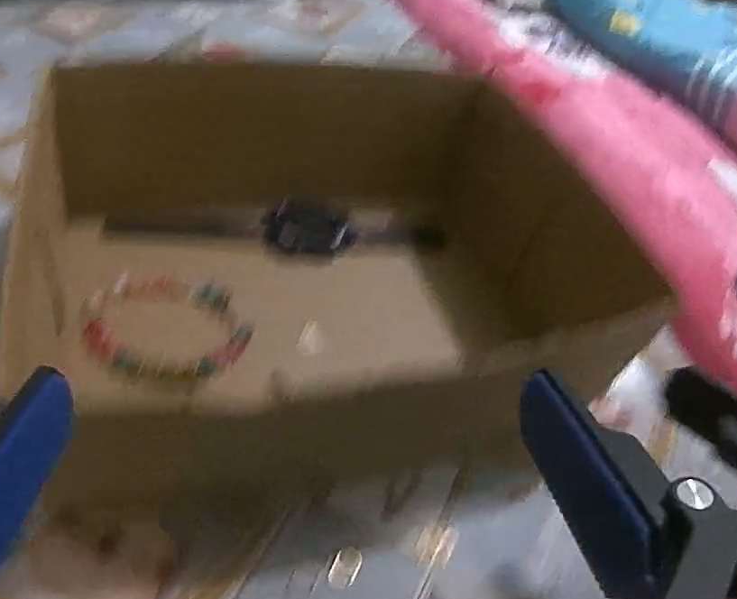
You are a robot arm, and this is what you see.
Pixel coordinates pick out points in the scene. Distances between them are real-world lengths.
Question: I want to know how far the spot at pixel [162, 573] is from the spot at pixel [673, 216]. Roughly is fine.
Answer: approximately 489 millimetres

Question: What's the camera depth reading for the spot at pixel [238, 301]? Roughly is fine.
Answer: approximately 324 millimetres

Question: The spot at pixel [219, 521] from the spot at pixel [29, 359], distance? Roughly is fine.
Answer: approximately 116 millimetres

Question: From the camera's point of view, is the spot at pixel [673, 216] or the spot at pixel [99, 212] farther away?
Answer: the spot at pixel [673, 216]

